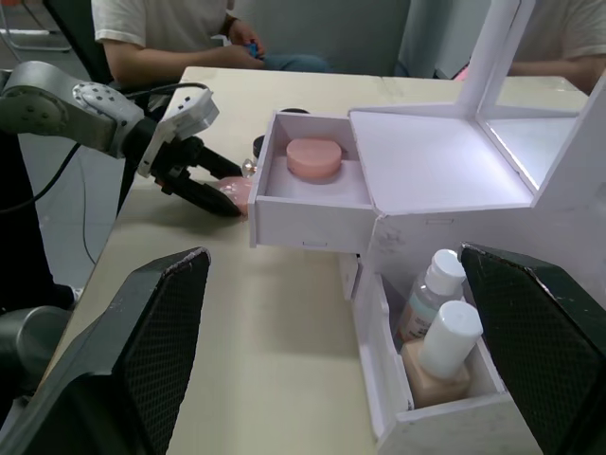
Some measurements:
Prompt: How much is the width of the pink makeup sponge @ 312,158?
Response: 5 centimetres

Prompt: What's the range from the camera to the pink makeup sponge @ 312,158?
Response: 34 centimetres

